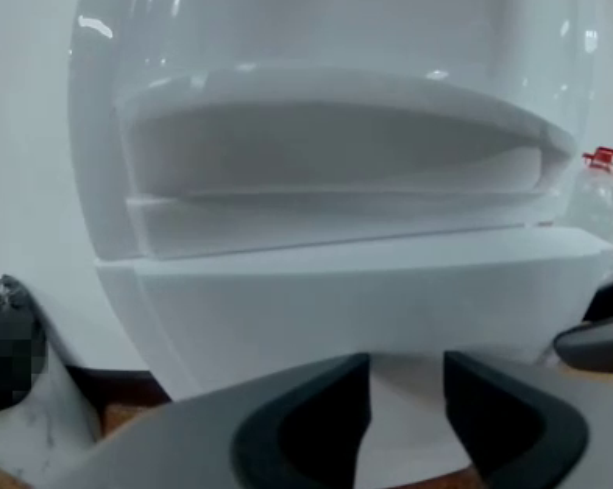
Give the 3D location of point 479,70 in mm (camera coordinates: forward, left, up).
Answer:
(87, -88, 101)

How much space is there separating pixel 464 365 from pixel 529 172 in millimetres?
96

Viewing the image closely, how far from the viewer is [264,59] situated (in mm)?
87

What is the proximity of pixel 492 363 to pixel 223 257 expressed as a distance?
11.6cm

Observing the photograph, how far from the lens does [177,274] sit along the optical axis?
10.0cm

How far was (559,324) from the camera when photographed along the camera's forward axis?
7.9 centimetres

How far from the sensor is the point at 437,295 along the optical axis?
0.087 m

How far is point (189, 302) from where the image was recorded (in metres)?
0.104

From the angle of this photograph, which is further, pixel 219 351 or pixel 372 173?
pixel 219 351

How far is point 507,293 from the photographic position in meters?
0.081

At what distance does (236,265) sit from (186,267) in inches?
0.87

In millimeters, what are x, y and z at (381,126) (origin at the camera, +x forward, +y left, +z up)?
(62, -20, 35)

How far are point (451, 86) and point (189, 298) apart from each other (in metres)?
0.163

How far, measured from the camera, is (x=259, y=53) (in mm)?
86

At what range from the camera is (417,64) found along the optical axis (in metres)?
0.089

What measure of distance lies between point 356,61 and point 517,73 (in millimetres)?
105

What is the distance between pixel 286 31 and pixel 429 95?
2.84 inches

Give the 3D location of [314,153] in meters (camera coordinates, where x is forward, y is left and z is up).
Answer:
(0.070, -0.001, 0.028)

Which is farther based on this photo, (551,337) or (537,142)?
(551,337)

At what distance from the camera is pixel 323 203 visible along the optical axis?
83 millimetres

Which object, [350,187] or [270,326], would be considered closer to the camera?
[350,187]
